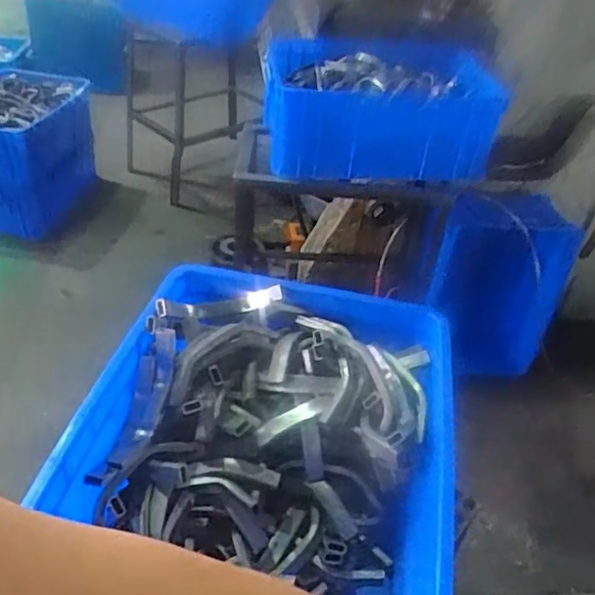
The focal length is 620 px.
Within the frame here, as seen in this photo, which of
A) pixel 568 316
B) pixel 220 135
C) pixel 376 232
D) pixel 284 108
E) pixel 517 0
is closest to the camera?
pixel 284 108

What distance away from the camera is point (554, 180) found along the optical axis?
1724 mm

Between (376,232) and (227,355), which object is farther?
(376,232)

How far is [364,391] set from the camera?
2.261 ft

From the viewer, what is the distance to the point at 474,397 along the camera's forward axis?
1742mm

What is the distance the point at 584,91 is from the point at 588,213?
0.370 m

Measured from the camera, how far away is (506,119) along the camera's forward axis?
166.1 cm

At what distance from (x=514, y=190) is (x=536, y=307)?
0.336m

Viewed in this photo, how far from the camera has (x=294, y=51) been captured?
1.391 metres

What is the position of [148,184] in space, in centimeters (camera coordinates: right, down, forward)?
(-62.8, -47.7, 260.2)

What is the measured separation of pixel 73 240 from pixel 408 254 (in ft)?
4.074

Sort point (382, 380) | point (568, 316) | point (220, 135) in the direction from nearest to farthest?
1. point (382, 380)
2. point (568, 316)
3. point (220, 135)

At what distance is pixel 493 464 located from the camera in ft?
5.274

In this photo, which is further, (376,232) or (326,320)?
(376,232)

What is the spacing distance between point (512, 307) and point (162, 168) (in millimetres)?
1488

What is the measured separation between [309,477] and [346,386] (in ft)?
0.359

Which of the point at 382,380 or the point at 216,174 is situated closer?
the point at 382,380

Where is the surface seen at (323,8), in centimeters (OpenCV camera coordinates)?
(6.1, -67.7, 144.4)

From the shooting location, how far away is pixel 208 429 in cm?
67.0

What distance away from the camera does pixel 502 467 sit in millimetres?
1605

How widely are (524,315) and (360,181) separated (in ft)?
2.169

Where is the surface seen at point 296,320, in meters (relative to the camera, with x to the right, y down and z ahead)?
(-0.001, 0.028, 0.748)

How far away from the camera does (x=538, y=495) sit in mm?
1533
